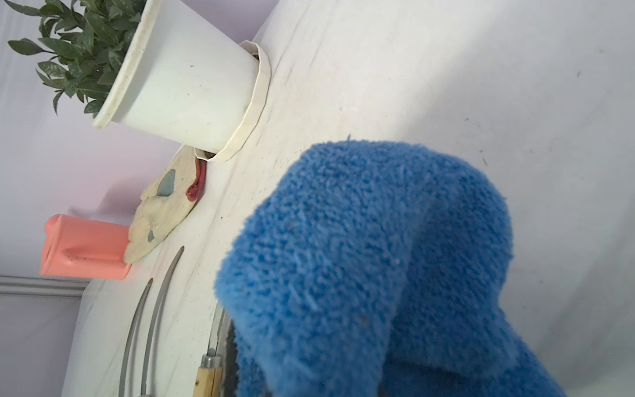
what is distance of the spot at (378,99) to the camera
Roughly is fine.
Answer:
I'd estimate 0.22 m.
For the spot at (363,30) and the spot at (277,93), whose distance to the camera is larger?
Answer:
Probably the spot at (277,93).
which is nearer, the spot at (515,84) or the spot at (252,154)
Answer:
the spot at (515,84)
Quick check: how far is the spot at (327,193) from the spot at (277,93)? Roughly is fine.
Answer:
Straight line: 0.30 m.
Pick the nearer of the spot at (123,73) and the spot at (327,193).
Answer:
The spot at (327,193) is nearer.
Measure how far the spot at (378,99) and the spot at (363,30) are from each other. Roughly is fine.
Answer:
Approximately 0.08 m.
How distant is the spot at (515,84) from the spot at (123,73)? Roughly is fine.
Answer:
The distance is about 0.30 m.
